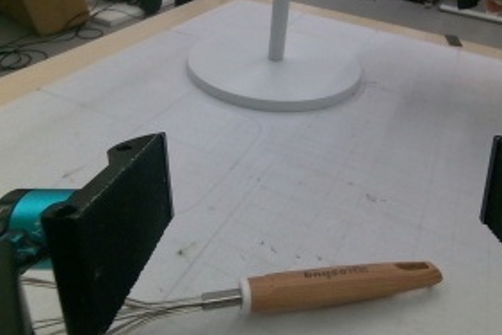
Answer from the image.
the wooden handle how wide
Report lengths in millimetres. Answer in JSON. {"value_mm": 19}
